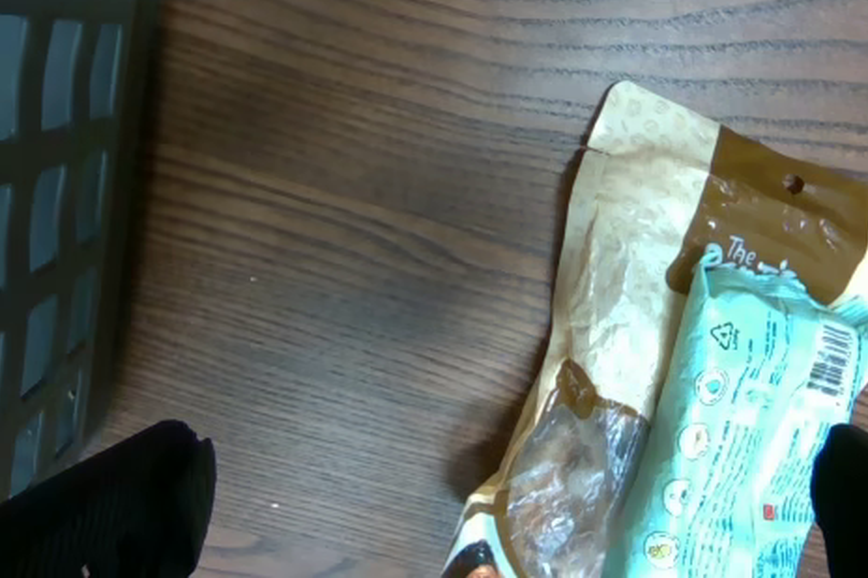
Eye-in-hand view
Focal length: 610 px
Input: If the camera had to dodge the printed barcode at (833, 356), which way should it dodge, left or right?
Output: left
Input: After trading the spots of the brown paper pouch and the printed barcode, which way would the printed barcode have moved in the picture, left or right?
Output: left
Input: Turning the picture 90 degrees anticlockwise into portrait, which half would hold the brown paper pouch, the top or bottom?
Output: top
Input: If a waterline drawn on the image rose steadily from its bottom edge, which of the brown paper pouch or the printed barcode would it reach last?
Output: the brown paper pouch
